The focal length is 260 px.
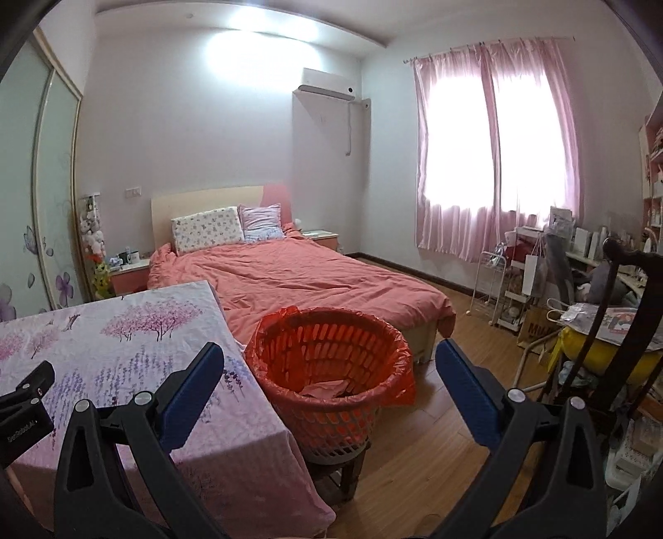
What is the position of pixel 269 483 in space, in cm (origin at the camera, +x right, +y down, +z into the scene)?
(-7.5, 25.9, 22.5)

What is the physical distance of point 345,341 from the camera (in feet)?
1.803

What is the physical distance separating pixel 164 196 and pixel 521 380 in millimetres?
3127

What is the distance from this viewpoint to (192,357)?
35.3 cm

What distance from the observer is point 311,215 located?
3.022 m

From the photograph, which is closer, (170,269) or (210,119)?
(170,269)

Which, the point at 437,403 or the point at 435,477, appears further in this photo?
the point at 437,403

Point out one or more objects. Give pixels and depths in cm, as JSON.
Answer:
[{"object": "red-lined basket", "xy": [390, 344], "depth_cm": 44.8}, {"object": "curtains", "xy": [489, 141], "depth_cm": 175.9}, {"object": "bed", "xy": [298, 278], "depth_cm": 147.0}, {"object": "red bag", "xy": [398, 386], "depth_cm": 33.3}]

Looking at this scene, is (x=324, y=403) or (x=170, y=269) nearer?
(x=324, y=403)

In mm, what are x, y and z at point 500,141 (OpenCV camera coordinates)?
(1487, -1132, 1675)

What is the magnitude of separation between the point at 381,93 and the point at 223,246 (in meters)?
2.705

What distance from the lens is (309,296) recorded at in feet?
4.028

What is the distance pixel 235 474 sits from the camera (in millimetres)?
204

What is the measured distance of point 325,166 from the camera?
2.951 meters

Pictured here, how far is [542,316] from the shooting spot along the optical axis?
4.197 feet

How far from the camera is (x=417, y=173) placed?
2.511 metres

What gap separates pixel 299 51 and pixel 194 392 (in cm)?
354.0

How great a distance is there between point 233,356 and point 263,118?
2736 mm
